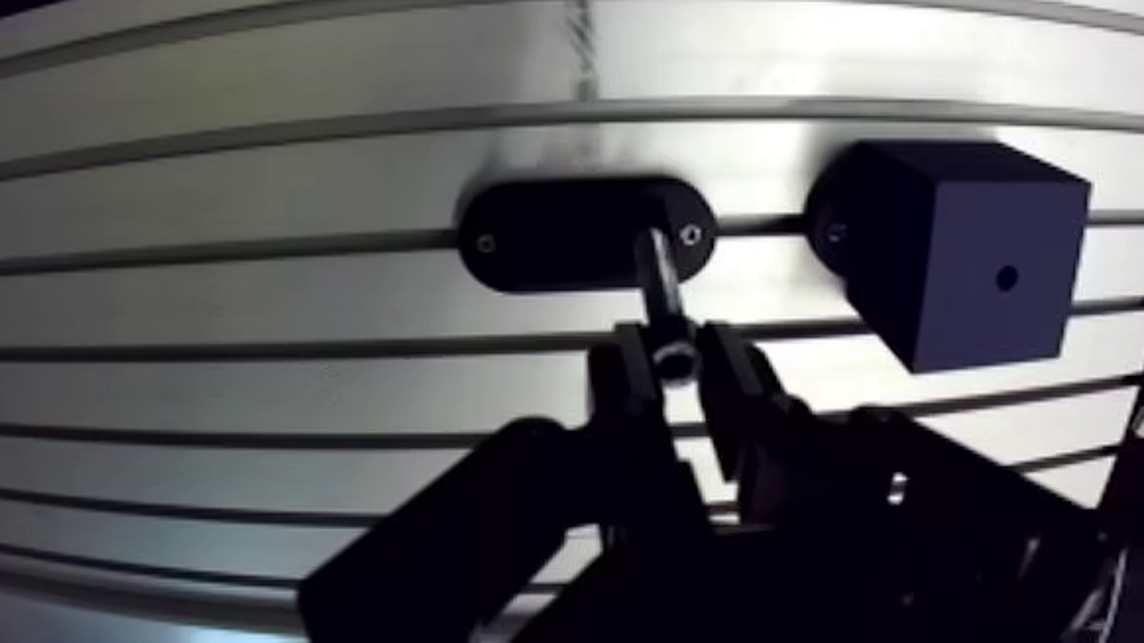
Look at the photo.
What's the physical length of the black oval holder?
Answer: 10.6 cm
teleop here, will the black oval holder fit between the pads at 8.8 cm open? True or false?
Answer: True
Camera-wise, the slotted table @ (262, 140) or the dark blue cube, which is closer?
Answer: The dark blue cube
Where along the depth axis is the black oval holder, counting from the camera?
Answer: 29.5 cm
